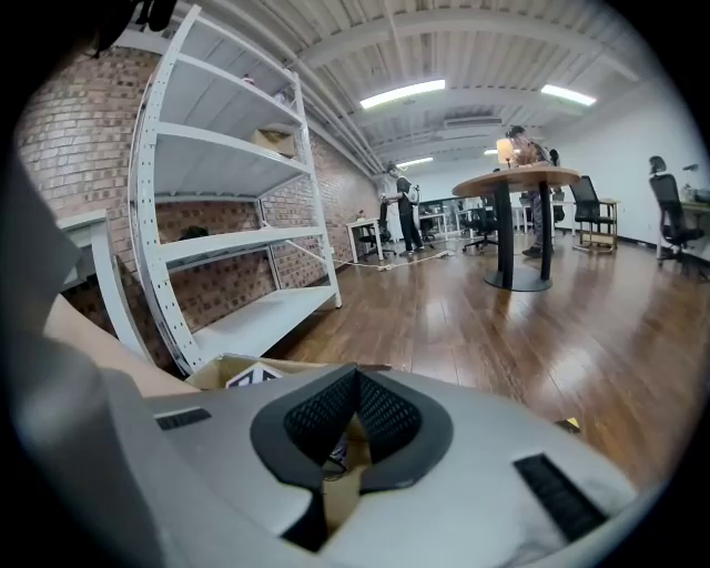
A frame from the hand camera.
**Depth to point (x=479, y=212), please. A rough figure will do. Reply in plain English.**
Point (x=479, y=212) is at a depth of 2.1 metres.

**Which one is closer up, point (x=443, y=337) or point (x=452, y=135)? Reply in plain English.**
Of point (x=443, y=337) and point (x=452, y=135), the shallower in depth is point (x=443, y=337).

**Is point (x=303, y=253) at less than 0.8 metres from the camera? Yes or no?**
No.

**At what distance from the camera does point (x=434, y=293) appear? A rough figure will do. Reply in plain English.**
Relative to the camera, point (x=434, y=293) sits at a depth of 1.1 metres.

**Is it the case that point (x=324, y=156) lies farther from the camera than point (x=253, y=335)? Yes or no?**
Yes.

